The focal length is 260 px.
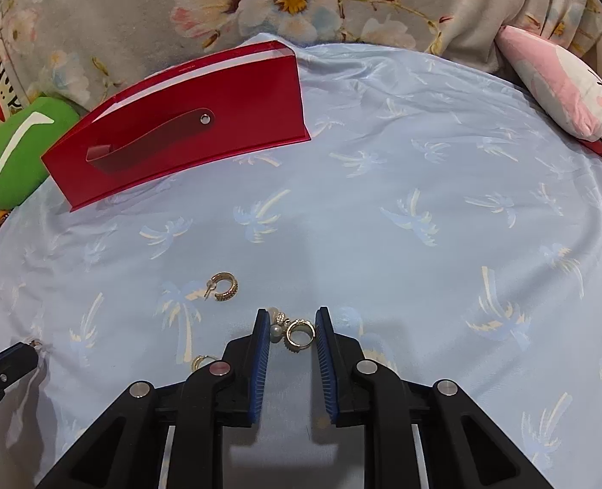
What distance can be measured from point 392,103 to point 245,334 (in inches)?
12.16

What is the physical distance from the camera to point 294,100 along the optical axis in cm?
23.0

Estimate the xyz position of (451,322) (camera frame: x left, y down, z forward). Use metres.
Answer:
(-0.078, 0.039, 0.118)

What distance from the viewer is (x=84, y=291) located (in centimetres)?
16.1

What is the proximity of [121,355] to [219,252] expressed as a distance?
0.310 feet

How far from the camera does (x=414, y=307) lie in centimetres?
12.7

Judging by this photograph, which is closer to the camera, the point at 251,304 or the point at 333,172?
the point at 251,304

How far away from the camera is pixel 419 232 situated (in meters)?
0.16

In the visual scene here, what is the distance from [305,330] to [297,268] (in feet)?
0.13

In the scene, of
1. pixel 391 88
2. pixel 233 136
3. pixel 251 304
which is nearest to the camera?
pixel 251 304

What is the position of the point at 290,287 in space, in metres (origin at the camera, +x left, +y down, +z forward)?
(0.006, 0.024, 0.146)

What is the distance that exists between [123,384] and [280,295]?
0.11m

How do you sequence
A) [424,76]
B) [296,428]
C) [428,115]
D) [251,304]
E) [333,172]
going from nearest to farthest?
[296,428] → [251,304] → [333,172] → [428,115] → [424,76]

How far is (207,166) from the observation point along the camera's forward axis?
253 mm

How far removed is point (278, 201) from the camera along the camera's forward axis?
19.7 centimetres

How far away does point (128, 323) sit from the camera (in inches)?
5.48

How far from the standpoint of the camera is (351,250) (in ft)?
0.52

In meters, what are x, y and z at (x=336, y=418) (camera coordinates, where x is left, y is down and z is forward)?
(-0.010, 0.050, 0.064)

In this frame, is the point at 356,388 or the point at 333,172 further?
the point at 333,172

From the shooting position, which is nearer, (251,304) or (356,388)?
(356,388)

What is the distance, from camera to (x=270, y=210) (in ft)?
0.63

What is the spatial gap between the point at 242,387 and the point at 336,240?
0.11m

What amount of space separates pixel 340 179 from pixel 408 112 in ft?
0.54
